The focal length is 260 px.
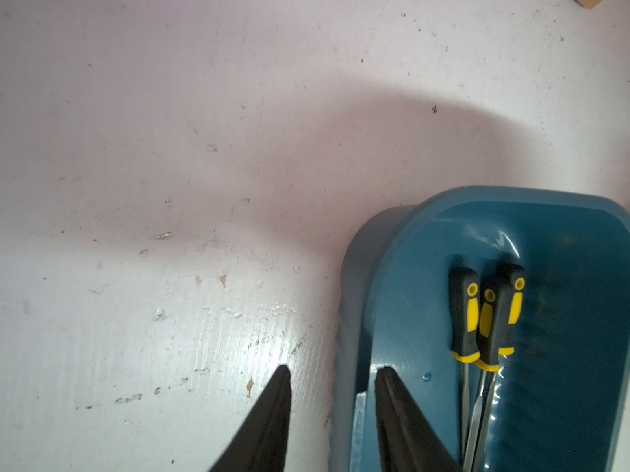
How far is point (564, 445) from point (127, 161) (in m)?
0.302

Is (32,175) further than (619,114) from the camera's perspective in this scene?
No

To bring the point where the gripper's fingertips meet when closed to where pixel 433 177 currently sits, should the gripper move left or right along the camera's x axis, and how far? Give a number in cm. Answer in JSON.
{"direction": "right", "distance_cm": 7.0}

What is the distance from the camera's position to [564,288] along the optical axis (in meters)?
0.167

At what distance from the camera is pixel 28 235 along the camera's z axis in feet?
0.414

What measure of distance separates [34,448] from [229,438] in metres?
0.090

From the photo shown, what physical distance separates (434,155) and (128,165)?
168mm

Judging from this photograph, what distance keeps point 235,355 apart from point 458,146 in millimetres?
182

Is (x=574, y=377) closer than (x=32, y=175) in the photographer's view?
No

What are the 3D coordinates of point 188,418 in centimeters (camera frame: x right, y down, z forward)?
(-7.0, 9.5, 15.3)

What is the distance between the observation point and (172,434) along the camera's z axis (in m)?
0.153

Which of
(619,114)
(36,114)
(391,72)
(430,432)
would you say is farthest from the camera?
(619,114)

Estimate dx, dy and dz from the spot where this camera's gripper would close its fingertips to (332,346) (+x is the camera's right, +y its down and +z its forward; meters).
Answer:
(0.005, 0.016, 0.071)

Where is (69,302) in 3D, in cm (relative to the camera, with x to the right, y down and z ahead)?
(-11.5, 2.9, 13.3)

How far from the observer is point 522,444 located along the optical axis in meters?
0.188

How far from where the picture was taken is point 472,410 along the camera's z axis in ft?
0.631

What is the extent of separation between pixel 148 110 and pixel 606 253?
10.00 inches

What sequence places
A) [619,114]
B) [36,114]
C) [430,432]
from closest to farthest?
[430,432] < [36,114] < [619,114]

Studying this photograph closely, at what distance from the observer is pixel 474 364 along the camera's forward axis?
18.7 centimetres

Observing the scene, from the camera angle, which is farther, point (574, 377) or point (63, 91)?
point (574, 377)

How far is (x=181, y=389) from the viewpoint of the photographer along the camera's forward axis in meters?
0.150

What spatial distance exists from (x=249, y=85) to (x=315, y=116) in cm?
3.6

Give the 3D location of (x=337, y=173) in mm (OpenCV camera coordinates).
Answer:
(13, -34, 151)

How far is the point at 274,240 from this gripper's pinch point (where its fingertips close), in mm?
77

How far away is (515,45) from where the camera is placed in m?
0.165

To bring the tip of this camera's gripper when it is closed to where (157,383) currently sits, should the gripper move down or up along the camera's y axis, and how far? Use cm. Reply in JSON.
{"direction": "down", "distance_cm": 2.4}

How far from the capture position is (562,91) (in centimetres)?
17.7
